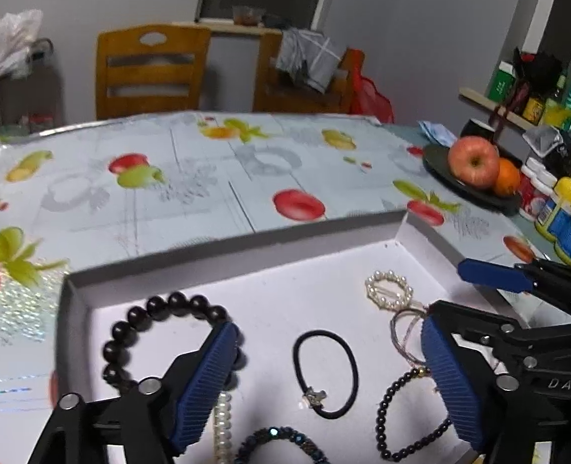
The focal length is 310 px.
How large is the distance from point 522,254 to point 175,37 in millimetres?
1134

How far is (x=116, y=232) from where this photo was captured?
0.810 feet

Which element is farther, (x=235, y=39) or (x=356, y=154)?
(x=235, y=39)

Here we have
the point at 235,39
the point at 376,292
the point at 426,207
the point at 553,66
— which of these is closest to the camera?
the point at 376,292

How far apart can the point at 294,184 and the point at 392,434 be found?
27.9 cm

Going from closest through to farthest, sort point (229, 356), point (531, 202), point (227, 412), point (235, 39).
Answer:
point (229, 356)
point (227, 412)
point (531, 202)
point (235, 39)

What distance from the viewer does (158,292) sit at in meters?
0.20

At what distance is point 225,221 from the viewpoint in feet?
0.93

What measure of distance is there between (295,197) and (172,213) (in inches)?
5.23

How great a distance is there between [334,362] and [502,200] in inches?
16.10

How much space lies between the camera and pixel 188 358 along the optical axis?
0.09 m

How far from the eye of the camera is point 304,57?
3.303ft

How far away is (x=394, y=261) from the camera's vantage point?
269 mm

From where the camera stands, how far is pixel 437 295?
242 millimetres

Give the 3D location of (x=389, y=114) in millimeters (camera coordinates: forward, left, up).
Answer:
(1070, -382, 455)

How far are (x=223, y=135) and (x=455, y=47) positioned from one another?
1026mm

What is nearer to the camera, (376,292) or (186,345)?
(186,345)

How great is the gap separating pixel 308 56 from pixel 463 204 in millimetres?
899

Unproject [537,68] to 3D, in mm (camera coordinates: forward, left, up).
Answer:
(639, -777, 548)

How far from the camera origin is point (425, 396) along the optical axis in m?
0.17

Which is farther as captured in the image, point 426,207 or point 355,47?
point 355,47

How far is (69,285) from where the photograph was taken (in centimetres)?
15.8

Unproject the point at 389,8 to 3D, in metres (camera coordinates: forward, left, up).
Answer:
(1.125, -0.443, 1.075)
